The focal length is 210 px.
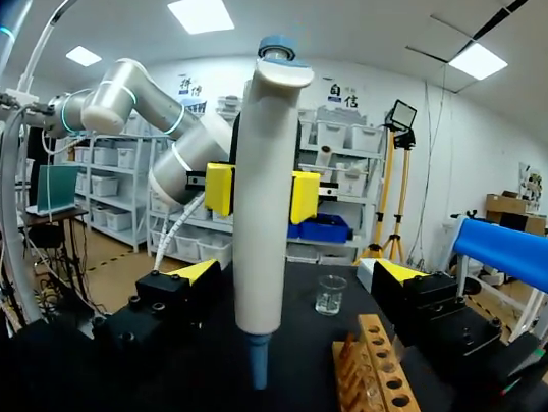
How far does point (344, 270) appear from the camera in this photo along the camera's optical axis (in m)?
0.708

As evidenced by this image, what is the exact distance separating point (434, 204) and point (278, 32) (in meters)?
2.802

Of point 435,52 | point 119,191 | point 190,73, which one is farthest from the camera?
point 119,191

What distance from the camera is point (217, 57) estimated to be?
7.680 feet

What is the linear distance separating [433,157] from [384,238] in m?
1.229

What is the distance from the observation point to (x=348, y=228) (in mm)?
1950

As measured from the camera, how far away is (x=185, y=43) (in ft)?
6.496

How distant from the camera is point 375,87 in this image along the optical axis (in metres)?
2.126

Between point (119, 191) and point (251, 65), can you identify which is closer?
point (251, 65)

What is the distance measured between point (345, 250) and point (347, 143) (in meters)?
1.173

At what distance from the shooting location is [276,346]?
0.341 m

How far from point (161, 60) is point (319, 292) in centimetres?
355.1

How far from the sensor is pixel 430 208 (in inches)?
86.65

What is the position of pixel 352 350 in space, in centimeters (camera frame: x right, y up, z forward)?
(10.9, -22.0, 25.4)

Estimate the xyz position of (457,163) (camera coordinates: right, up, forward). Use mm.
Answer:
(2468, 523, 2073)

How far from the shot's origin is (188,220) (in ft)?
6.807
